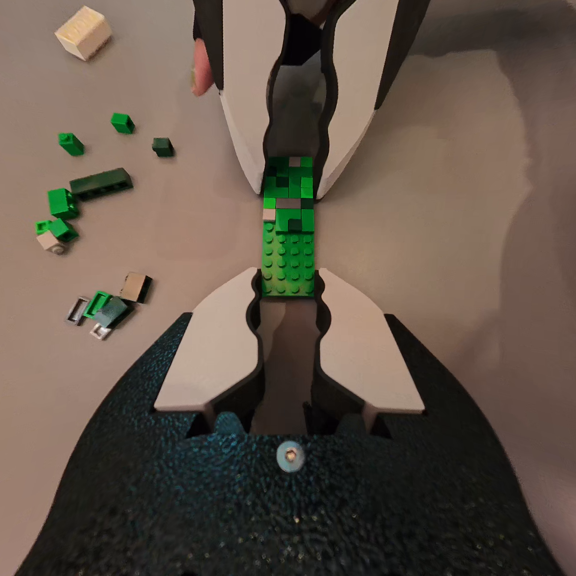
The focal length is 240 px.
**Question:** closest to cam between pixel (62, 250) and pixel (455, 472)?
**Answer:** pixel (455, 472)

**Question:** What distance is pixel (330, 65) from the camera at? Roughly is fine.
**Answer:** 0.11 m

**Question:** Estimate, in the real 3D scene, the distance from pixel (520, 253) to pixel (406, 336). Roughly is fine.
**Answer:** 0.15 m

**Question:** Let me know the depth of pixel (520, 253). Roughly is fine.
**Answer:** 0.17 m

